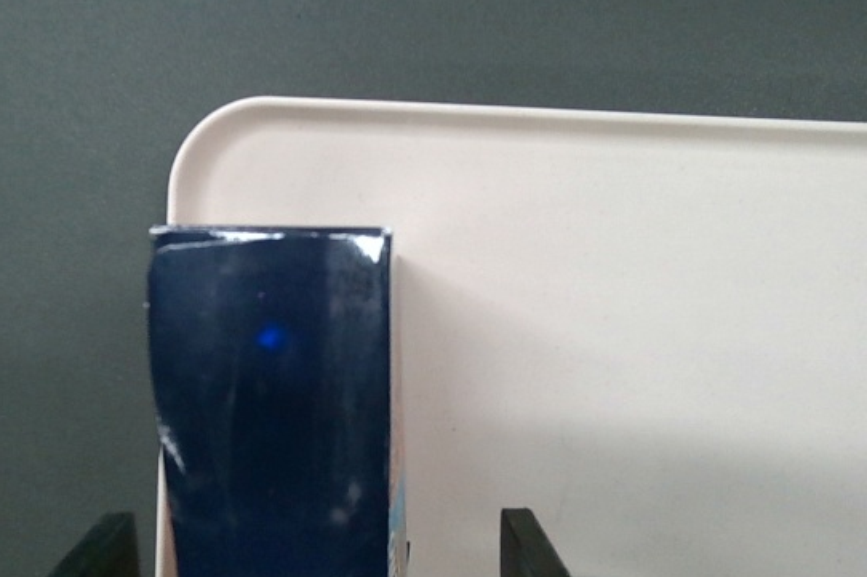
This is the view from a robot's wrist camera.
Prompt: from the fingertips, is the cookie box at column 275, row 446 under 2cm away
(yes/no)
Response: no

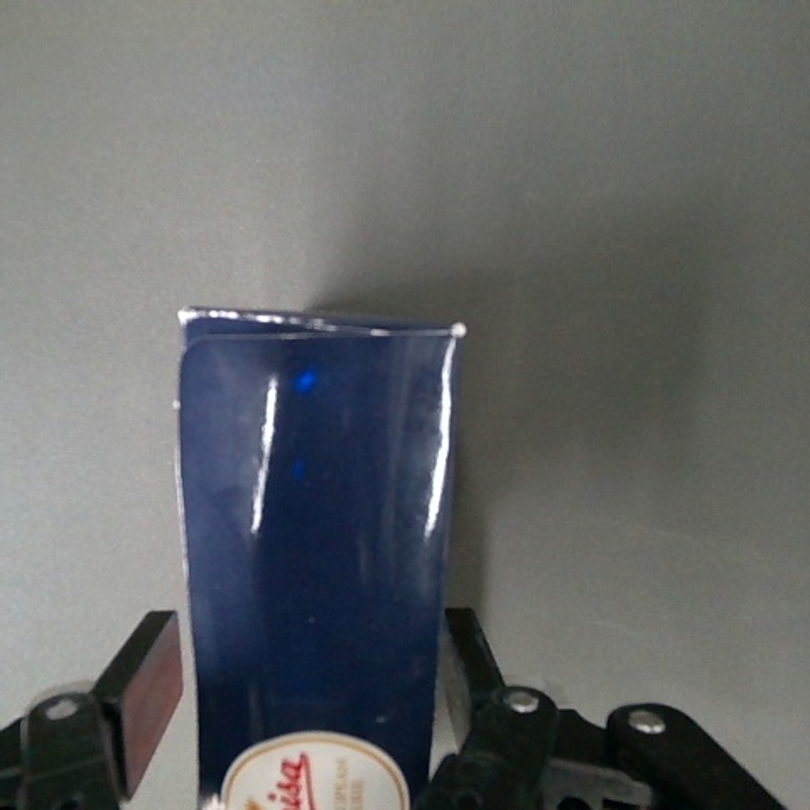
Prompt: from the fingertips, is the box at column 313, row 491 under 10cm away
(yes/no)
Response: yes

